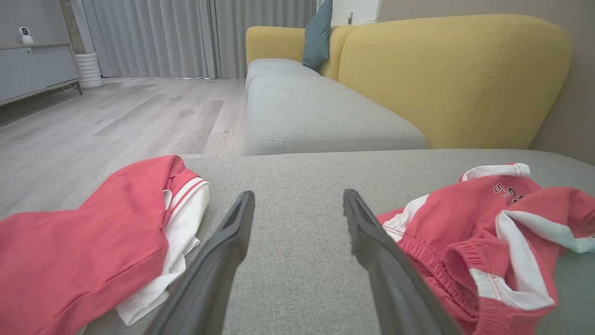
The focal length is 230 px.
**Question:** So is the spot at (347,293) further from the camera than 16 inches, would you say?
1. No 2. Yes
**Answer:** 1

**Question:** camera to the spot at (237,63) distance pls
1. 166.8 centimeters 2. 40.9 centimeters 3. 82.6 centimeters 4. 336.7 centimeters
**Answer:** 4

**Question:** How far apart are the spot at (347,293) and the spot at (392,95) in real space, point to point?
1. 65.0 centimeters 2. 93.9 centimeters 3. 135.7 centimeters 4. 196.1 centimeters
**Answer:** 2

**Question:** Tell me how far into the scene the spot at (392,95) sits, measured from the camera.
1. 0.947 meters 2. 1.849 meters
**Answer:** 1

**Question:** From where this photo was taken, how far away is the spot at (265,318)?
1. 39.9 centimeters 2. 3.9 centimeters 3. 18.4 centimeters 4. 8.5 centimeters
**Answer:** 3

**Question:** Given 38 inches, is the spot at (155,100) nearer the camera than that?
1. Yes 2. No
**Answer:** 2

